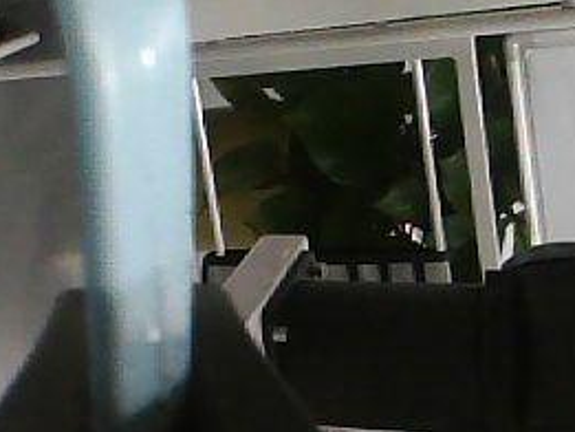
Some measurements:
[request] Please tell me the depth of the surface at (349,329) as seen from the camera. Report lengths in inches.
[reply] ~18.9 in
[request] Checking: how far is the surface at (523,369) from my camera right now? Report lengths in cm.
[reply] ~46.6 cm
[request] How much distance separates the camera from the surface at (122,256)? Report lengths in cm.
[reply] ~8.7 cm
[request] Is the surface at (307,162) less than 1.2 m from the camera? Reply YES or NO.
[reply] NO
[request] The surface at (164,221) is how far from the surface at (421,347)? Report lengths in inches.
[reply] ~15.5 in
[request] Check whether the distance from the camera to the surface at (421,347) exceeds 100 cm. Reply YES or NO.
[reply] NO
